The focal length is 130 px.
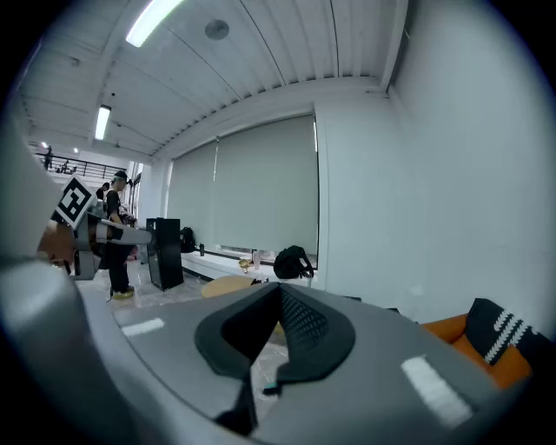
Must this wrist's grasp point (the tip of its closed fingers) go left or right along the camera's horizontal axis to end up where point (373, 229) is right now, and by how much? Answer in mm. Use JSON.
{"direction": "right", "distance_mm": 917}

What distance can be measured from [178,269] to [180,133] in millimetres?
2782

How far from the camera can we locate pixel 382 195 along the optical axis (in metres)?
1.09

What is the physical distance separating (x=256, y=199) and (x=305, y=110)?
1.43 metres

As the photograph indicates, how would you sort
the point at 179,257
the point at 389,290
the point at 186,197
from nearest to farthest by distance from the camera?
the point at 389,290 → the point at 179,257 → the point at 186,197

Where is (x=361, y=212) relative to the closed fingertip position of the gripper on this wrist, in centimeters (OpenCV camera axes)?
(81.0, -13.3, 105.7)

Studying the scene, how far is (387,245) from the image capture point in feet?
3.50

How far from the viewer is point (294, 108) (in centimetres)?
146.9

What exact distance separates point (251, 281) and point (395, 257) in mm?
1462

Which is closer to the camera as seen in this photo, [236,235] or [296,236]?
[296,236]

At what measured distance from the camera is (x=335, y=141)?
1.24 meters

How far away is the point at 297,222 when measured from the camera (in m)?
1.62

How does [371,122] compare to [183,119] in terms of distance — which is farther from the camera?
[183,119]

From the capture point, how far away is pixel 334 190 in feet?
4.13

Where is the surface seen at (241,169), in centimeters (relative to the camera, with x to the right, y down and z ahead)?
(-58.6, -79.3, 188.9)

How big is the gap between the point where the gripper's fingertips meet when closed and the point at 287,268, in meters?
1.37

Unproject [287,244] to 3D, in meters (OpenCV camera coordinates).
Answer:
(0.091, 0.311, 1.668)

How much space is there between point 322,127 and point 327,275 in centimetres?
166.1

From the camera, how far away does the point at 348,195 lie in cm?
120.8

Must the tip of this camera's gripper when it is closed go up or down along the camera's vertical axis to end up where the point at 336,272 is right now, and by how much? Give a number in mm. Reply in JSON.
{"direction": "down", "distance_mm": 483}

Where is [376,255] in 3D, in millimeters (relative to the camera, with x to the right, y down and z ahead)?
(957, 351, 1104)

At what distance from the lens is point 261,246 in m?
1.79

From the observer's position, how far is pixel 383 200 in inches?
42.76

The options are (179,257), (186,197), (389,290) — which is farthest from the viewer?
(186,197)

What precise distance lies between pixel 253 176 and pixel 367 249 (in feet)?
5.58

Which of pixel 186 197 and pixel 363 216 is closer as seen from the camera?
pixel 363 216

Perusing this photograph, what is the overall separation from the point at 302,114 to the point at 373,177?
1304mm
